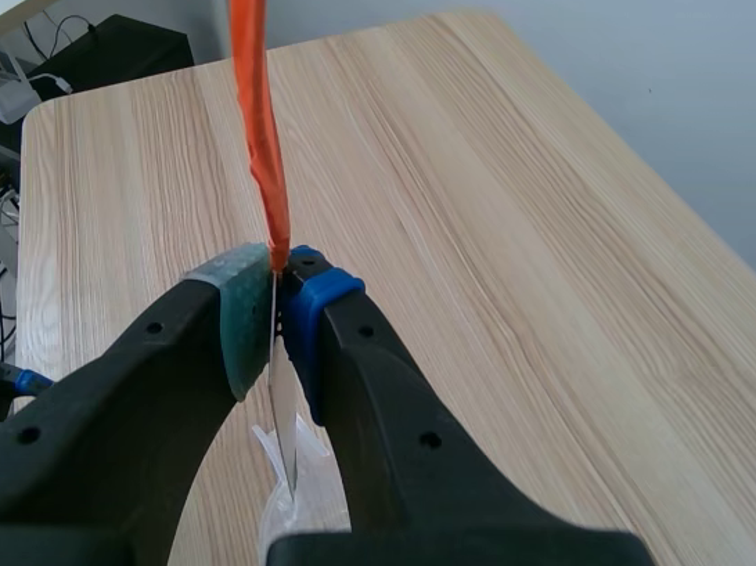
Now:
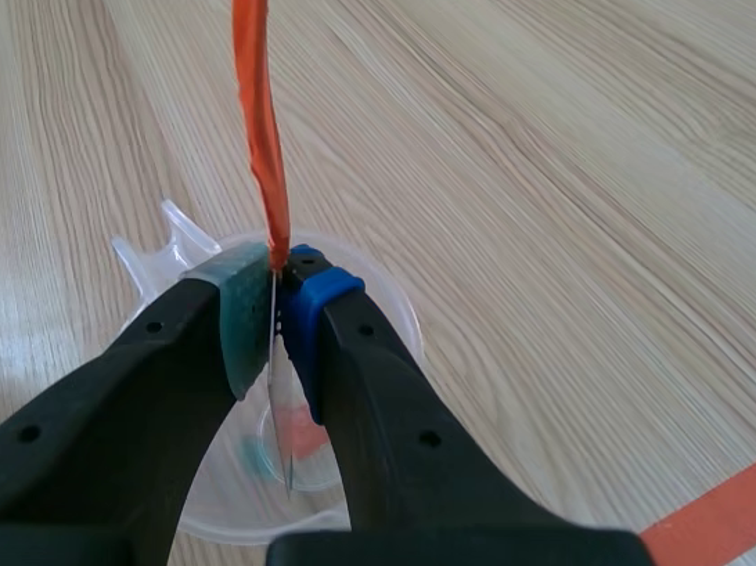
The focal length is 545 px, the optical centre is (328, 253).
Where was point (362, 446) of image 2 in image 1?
on the gripper
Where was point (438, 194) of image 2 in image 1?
[462, 387]
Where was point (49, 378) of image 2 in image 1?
hidden
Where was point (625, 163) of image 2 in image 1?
[602, 387]
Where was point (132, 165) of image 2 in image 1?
hidden
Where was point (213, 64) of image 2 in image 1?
[302, 230]
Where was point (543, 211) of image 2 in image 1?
[537, 417]
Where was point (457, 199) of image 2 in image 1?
[476, 395]
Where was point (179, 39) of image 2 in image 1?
hidden
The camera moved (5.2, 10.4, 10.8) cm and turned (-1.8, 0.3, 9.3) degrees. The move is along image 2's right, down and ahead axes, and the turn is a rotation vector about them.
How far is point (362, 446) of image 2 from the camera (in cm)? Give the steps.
In image 1: it moves with the camera, so can't triangulate
Depth by eye ≈ 7.5 cm
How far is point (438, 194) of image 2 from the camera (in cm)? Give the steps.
In image 1: (462, 387)
Lens distortion: small
Without the rotation = (462, 387) rotated by (1.8, -0.3, -9.3) degrees = (476, 346)
Shift in y = 346 − 194 = 152 px
Pixels from centre = 346 − 253 = 93 px
Depth = (focal length × move down − pixels from centre × move ahead) ÷ shift = (545 × 10.4 − 93 × 10.8) ÷ 152 = (5668 − 1004.4) ÷ 152 = 4663.6 ÷ 152 = 30.7 cm
